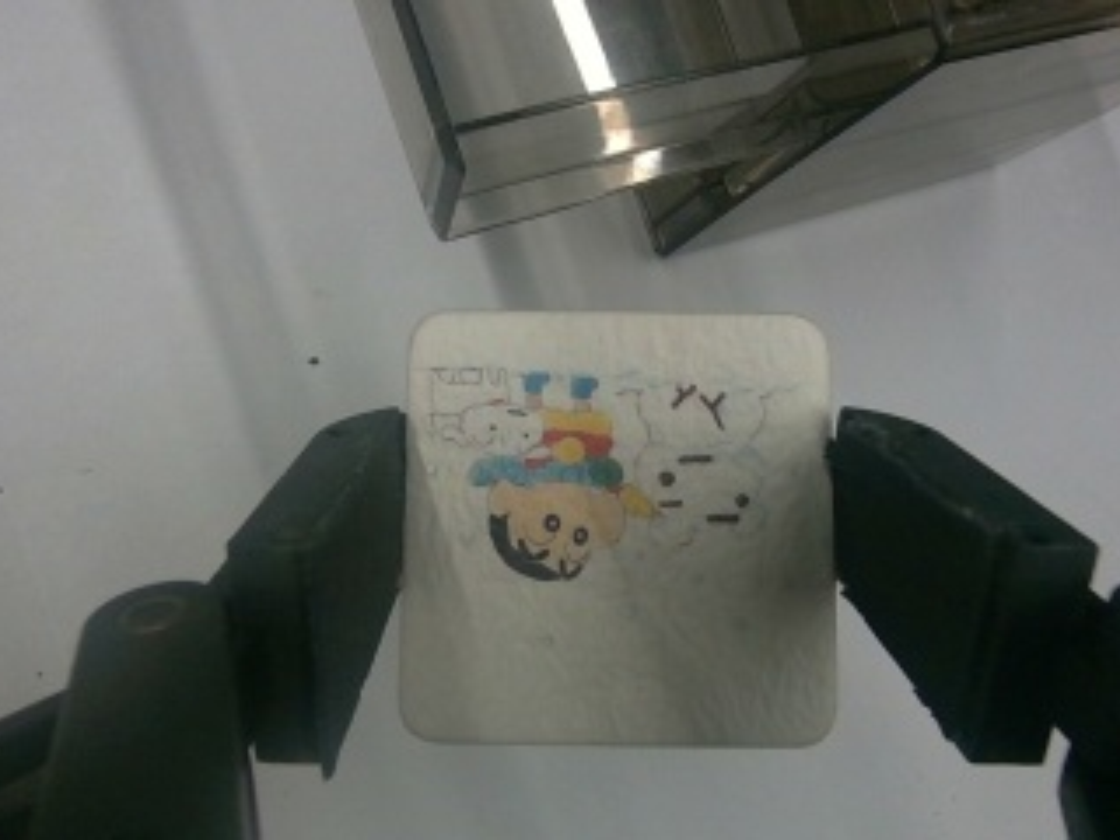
**Question:** Find the true width of the cartoon card.
(A) 0.085 m
(B) 0.028 m
(C) 0.016 m
(D) 0.049 m
**Answer:** D

**Question:** From this vantage point, how far off is the cartoon card?
(A) 0.246 m
(B) 0.087 m
(C) 0.123 m
(D) 0.174 m
**Answer:** B

